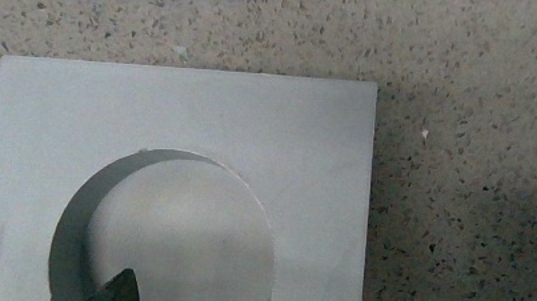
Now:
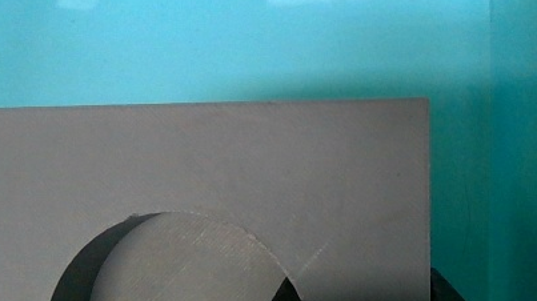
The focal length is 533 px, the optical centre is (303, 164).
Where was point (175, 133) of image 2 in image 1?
moved
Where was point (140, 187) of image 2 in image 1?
moved
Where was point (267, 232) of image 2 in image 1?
moved
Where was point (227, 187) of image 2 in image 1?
moved
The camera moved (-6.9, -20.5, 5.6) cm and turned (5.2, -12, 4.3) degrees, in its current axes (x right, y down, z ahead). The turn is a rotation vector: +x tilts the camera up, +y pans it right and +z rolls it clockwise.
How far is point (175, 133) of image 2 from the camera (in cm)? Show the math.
Match in image 1: it moved, so can't triangulate
Depth by eye ≈ 9.3 cm
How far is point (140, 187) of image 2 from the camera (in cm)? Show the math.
Match in image 1: it moved, so can't triangulate
Depth by eye ≈ 9.4 cm
